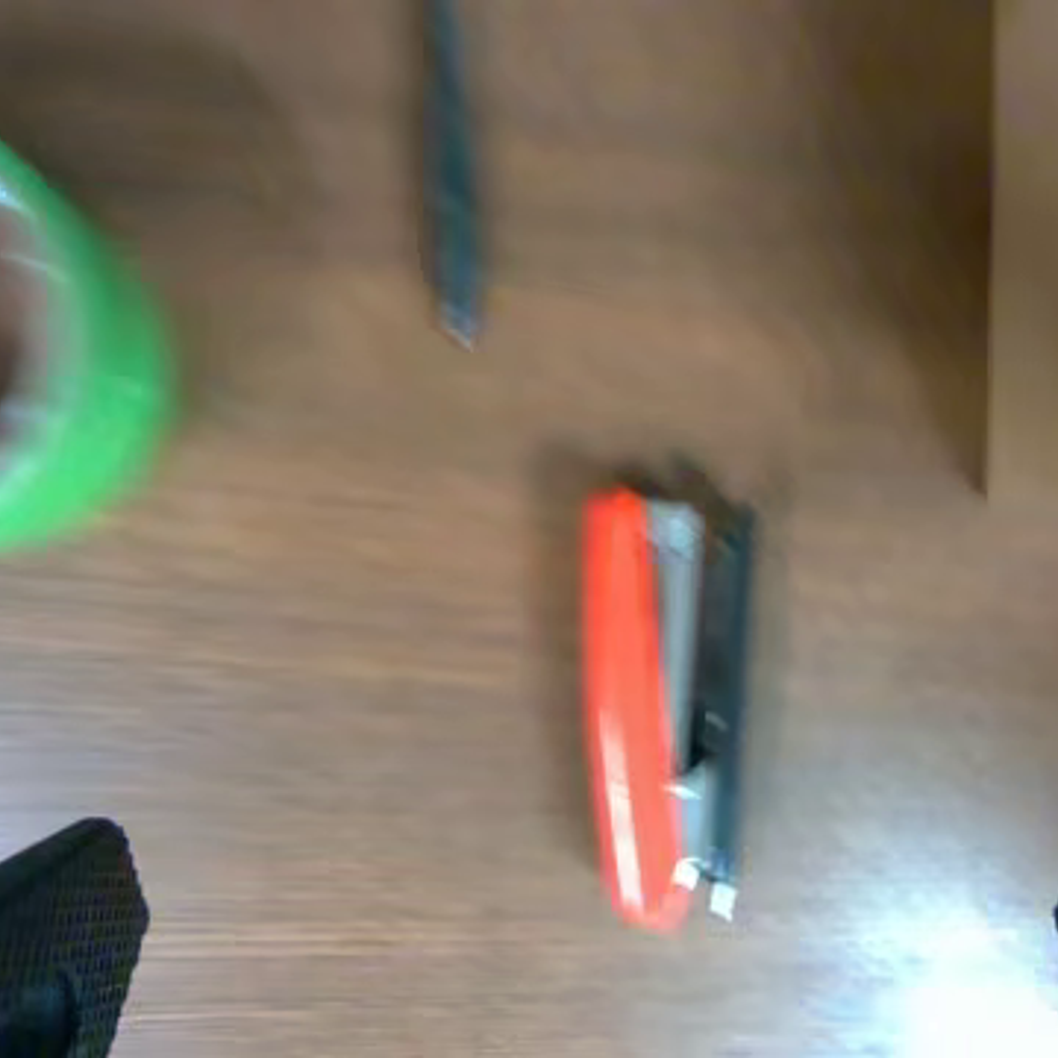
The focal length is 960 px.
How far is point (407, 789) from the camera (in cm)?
23.8
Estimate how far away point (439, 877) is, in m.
0.241
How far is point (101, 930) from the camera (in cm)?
8.8
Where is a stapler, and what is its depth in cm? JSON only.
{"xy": [665, 533], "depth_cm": 23.1}
